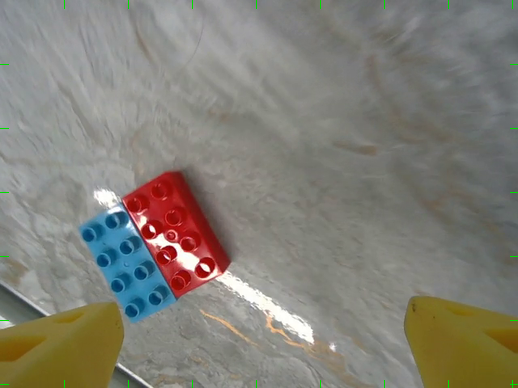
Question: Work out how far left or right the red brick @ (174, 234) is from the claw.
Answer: Left by 4.7 cm.

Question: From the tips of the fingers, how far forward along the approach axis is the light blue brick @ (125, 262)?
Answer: 7.4 cm.

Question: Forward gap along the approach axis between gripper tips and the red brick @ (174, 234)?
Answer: 7.7 cm.

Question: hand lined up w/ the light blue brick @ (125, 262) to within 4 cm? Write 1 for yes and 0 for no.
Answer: 0

